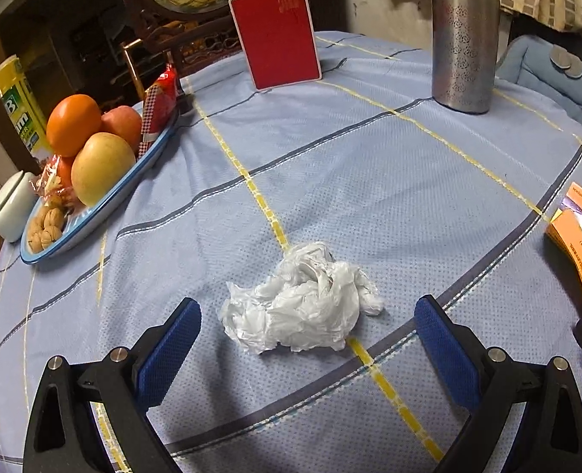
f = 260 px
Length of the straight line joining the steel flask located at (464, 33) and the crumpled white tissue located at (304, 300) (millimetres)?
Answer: 262 millimetres
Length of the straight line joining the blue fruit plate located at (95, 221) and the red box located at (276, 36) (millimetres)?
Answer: 299 millimetres
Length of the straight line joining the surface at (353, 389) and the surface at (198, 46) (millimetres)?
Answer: 469 millimetres
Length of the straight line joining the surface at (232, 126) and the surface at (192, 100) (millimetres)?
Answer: 177 millimetres
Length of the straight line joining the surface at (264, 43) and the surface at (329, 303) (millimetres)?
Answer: 323 millimetres
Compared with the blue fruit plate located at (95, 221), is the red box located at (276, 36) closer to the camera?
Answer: no
